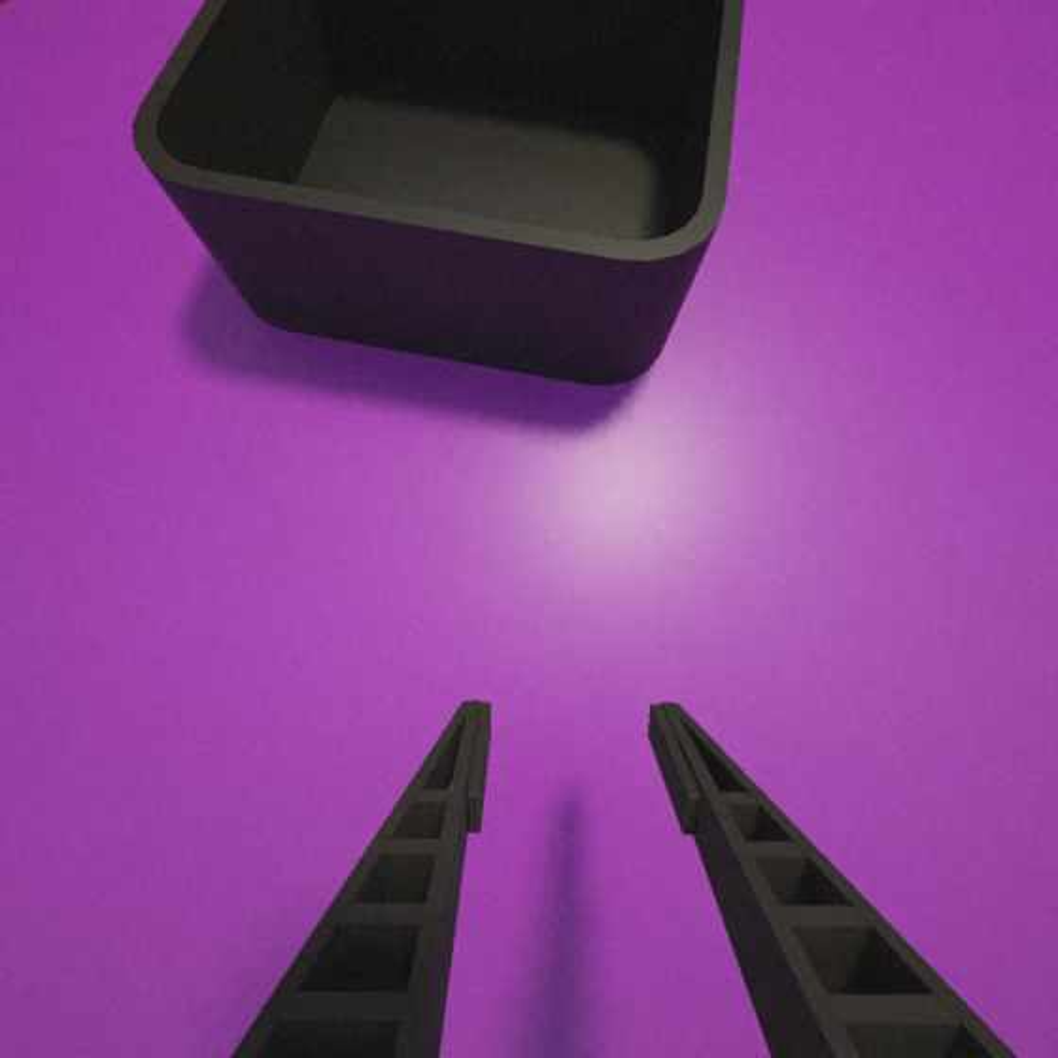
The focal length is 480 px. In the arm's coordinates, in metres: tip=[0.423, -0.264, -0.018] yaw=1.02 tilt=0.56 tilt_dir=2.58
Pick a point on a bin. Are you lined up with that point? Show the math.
Bin: at (461, 142)
Going straight down, the gripper lands at: (552, 702)
Error right in the image ≈ -0.043 m
Error up in the image ≈ 0.249 m
Image right, in the arm's axes = (cos(yaw), sin(yaw)) = (cos(1.02), sin(1.02)) = (0.523, 0.852)
Image up, in the arm's axes = (-sin(yaw), cos(yaw)) = (-0.852, 0.523)
Move = error right × image right + error up × image up = -0.043 × (0.523, 0.852) + 0.249 × (-0.852, 0.523) = (-0.235, 0.094) m
Target = tip + move = (0.423, -0.264) + (-0.235, 0.094) = (0.188, -0.170) m
Distance to move = √((-0.235)² + 0.094²) = 0.253 m
Lined up (within 0.02 m)? 0.253 ≥ 0.02, so no
